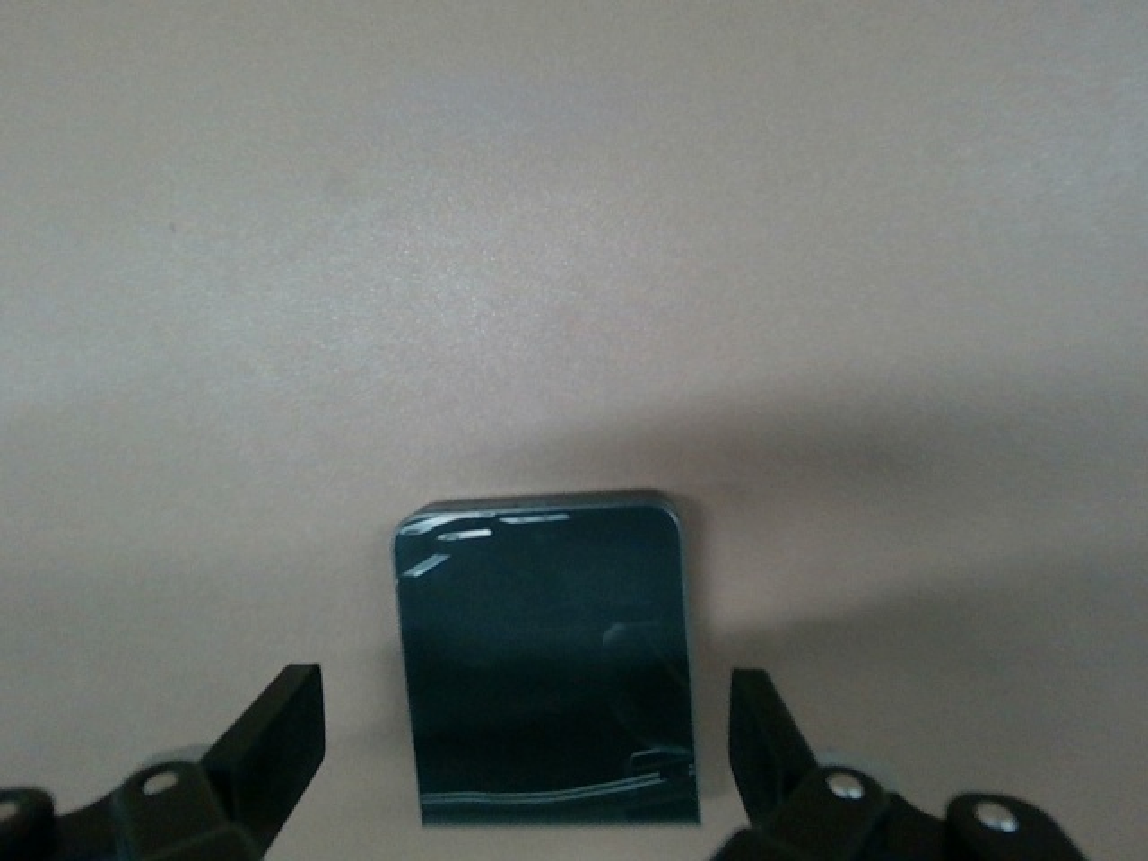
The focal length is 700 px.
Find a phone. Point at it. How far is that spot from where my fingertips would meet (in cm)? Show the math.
Where the fingertips would meet: pixel (532, 686), depth ≈ 16.4 cm
Phone: pixel (544, 605), depth ≈ 17.3 cm
Forward = object depth − fingertip depth = 17.3 − 16.4 = 0.9 cm
Right of the fingertips ≈ 0.2 cm
Down from the fingertips ≈ -1.7 cm
Total distance = √(forward² + right² + down²) = √(0.9² + 0.2² + (-1.7)²) = 1.9 cm
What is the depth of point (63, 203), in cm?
19.7
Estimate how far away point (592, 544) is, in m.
0.170
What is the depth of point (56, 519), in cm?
20.4
